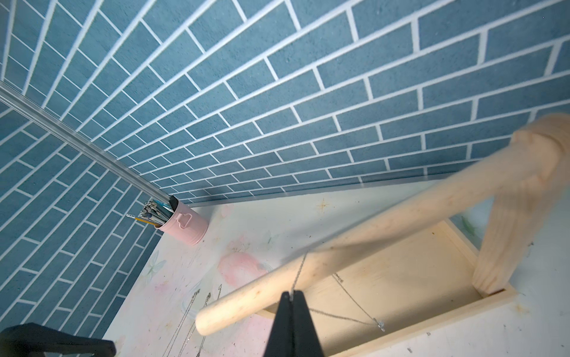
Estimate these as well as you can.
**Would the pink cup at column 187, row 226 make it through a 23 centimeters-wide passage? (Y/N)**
Y

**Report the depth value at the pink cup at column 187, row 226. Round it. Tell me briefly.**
The camera is separated from the pink cup at column 187, row 226 by 59 centimeters.

